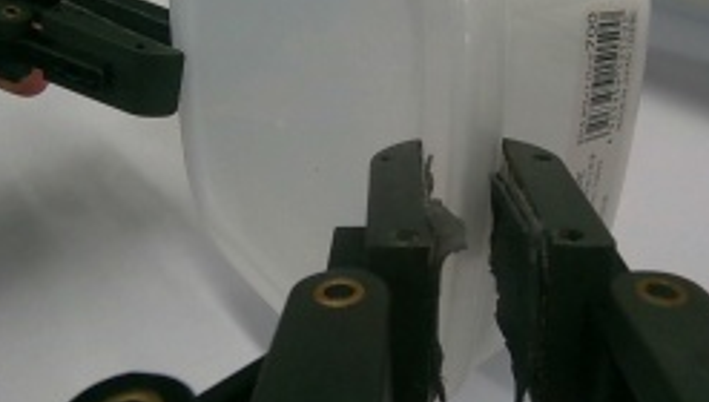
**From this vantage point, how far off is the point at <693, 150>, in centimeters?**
Roughly 21.1 centimeters

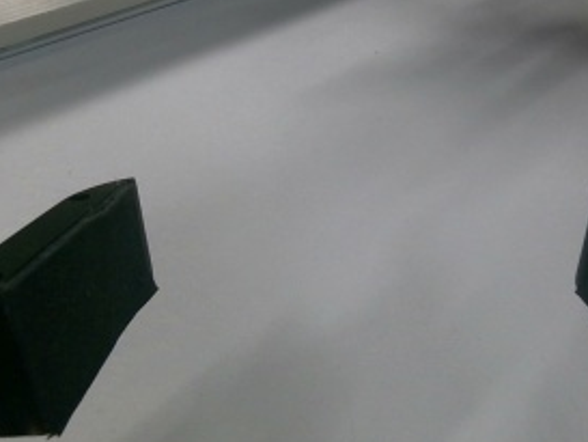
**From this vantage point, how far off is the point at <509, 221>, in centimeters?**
Roughly 17.1 centimeters

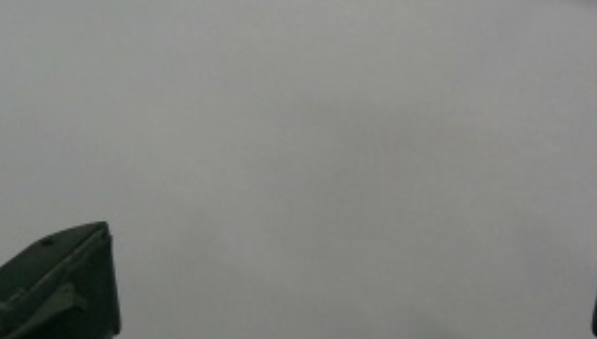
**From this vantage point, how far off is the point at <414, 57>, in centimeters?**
Roughly 19.5 centimeters

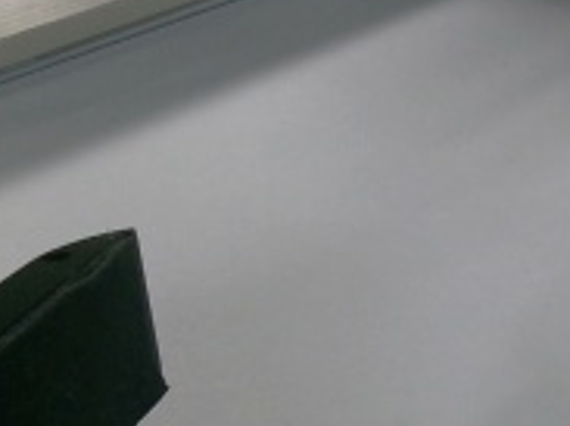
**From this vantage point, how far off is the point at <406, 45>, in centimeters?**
Roughly 24.7 centimeters

